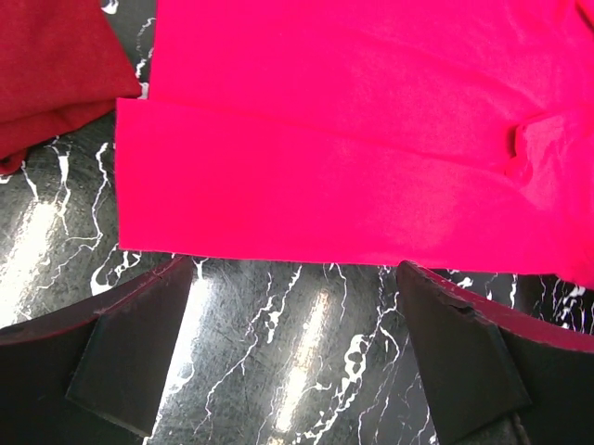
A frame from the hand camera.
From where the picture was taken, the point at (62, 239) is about 0.239 meters away.
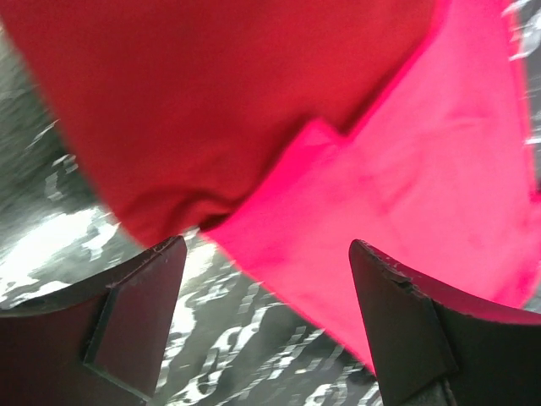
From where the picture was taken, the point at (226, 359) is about 0.271 meters away.
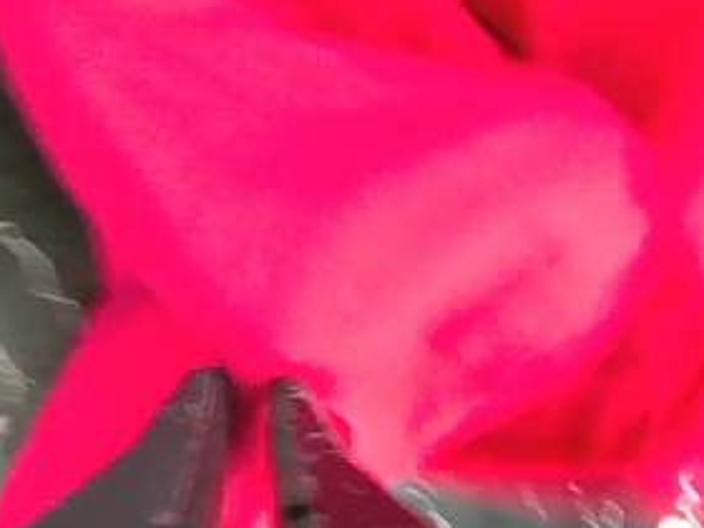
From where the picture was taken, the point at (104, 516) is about 0.088 meters away.
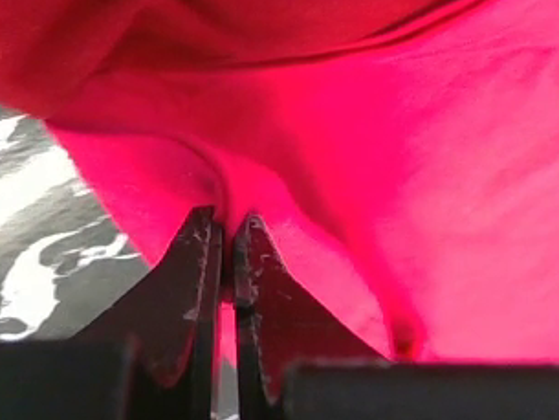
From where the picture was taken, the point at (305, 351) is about 0.080 meters away.
